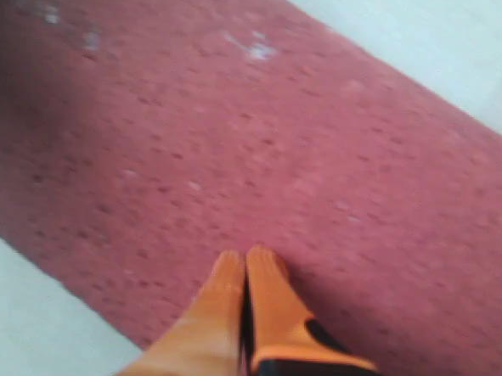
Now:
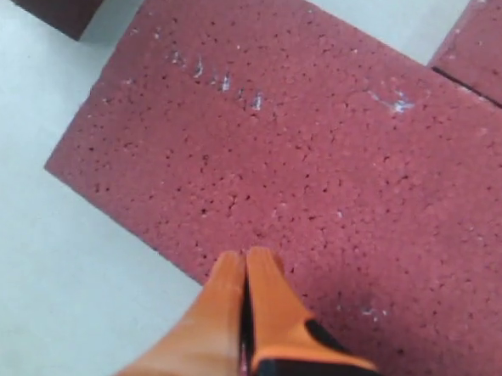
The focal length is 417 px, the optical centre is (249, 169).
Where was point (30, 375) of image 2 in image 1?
out of view
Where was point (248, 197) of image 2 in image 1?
hidden
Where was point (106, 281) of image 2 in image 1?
out of view
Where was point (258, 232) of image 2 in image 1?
hidden
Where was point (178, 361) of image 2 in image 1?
on the gripper
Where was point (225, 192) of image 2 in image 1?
hidden
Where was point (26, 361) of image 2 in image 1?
out of view
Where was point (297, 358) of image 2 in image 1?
on the gripper
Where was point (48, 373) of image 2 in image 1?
out of view
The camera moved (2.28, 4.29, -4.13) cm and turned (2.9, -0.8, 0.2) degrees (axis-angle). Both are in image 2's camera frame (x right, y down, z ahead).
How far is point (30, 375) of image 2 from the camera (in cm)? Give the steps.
Match in image 1: out of view, so can't triangulate
Estimated depth: about 22.8 cm
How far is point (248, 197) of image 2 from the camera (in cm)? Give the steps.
Match in image 1: hidden, so can't triangulate
Estimated depth: about 16.8 cm
